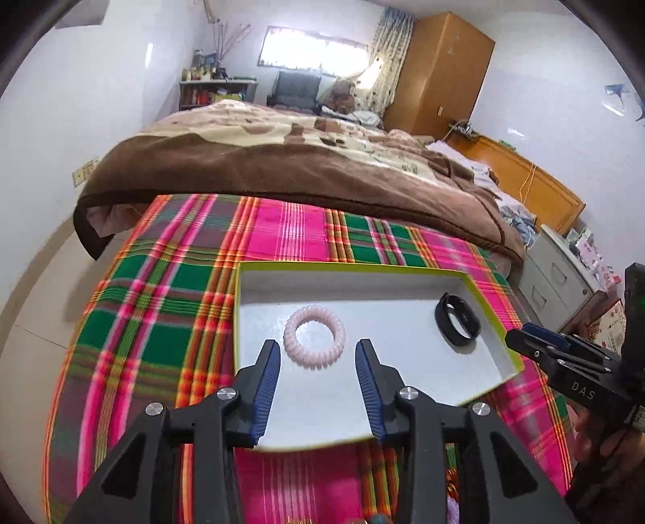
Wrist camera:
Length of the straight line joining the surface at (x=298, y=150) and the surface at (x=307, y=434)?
Approximately 30.2 inches.
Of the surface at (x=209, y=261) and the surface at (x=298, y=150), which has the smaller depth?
The surface at (x=209, y=261).
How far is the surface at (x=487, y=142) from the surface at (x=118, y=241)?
Approximately 94.5 inches.
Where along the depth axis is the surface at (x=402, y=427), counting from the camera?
Approximately 2.6 inches.
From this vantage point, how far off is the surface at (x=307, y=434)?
Approximately 5.8 inches.
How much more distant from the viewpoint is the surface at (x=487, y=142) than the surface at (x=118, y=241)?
Approximately 29.0 inches.
